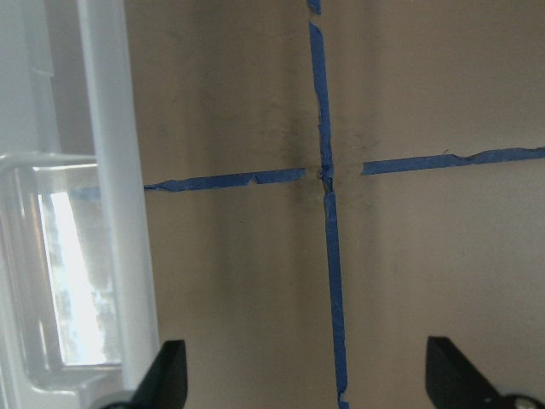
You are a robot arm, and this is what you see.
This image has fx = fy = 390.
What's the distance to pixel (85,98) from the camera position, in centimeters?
30.5 cm

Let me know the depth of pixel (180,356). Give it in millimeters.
136 mm

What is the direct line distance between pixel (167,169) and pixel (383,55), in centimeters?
19.0 cm

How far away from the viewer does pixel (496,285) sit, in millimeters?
330 mm

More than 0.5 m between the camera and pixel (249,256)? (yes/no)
no

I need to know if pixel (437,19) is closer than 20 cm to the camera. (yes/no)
no

